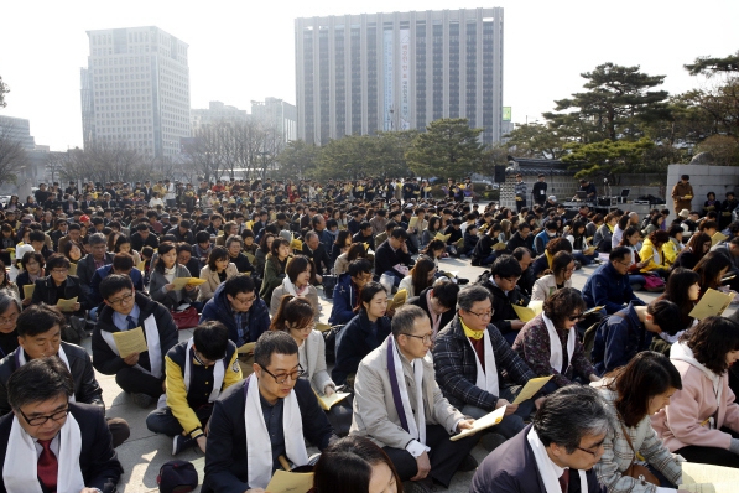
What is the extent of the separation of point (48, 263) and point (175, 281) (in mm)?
1265

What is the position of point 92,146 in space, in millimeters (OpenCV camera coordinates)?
(-20960, -7532, 43593)

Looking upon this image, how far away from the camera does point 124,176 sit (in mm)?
40310

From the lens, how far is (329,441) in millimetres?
2900

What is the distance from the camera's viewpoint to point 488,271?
604 cm

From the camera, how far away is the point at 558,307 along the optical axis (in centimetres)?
383

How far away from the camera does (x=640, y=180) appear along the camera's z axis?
23.9 metres

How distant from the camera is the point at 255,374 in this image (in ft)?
8.91

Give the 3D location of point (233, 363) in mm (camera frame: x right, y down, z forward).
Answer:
(-876, 752, 3735)

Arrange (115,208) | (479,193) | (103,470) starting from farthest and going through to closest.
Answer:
1. (479,193)
2. (115,208)
3. (103,470)

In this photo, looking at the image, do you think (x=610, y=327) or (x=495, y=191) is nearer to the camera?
(x=610, y=327)

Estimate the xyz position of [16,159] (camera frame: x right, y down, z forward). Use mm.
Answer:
(-20534, -5079, 33495)

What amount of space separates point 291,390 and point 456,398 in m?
1.36

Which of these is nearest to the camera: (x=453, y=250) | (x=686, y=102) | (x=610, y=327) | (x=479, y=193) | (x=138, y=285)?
(x=610, y=327)

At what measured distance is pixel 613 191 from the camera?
23807 mm

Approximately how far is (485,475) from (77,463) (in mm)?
1753

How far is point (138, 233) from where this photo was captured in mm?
9548

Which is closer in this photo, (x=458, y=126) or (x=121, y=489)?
(x=121, y=489)

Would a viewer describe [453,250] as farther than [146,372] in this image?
Yes

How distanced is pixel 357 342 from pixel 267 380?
161cm

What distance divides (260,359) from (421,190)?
2390 cm

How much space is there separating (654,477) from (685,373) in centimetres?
63

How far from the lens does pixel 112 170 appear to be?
4020 cm
